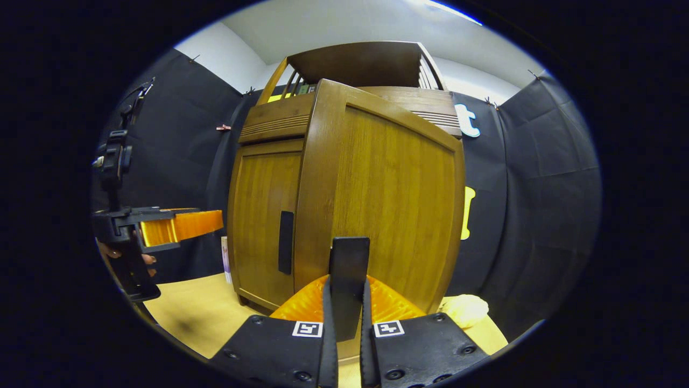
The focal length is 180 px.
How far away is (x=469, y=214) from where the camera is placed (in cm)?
77.2

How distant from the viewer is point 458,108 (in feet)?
2.57

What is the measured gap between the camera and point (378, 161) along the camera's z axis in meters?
0.17

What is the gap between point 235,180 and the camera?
0.40 meters

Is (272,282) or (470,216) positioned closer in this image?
(272,282)

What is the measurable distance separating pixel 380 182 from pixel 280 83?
1377 millimetres

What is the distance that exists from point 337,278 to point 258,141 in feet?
1.40

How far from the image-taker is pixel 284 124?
1.216ft

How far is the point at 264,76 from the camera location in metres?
1.19

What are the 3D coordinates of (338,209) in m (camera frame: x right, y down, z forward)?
(-0.006, 0.012, 0.158)

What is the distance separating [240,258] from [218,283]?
0.36 meters

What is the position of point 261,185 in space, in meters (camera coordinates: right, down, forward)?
(-0.202, -0.034, 0.377)

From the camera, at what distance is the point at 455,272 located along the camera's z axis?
0.77 metres

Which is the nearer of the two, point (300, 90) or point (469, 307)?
point (469, 307)

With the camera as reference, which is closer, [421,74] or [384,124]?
[384,124]

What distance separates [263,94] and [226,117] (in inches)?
28.33

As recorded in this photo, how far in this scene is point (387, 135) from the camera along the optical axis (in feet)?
0.59

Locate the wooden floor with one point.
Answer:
(188,307)
